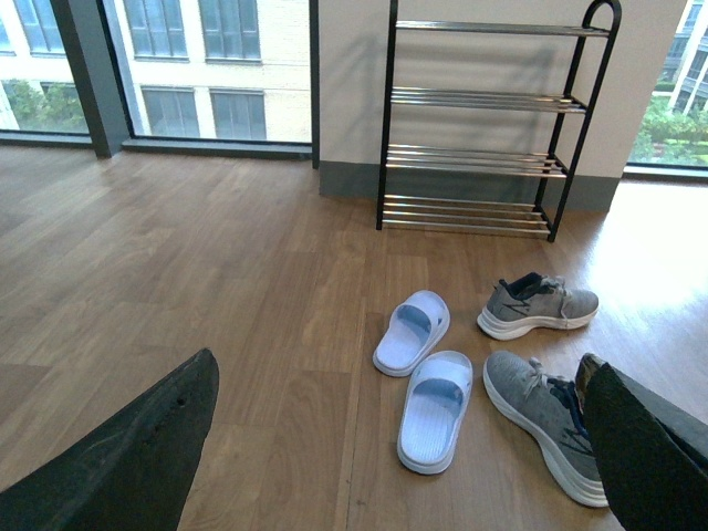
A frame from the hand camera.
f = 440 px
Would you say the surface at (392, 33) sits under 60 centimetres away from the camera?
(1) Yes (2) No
2
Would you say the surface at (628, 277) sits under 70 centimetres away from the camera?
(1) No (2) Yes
1
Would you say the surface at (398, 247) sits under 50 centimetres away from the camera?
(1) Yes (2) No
2
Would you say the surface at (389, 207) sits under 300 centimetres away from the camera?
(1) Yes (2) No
1
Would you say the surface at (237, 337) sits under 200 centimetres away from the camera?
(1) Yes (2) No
1
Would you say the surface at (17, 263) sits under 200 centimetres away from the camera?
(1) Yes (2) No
1
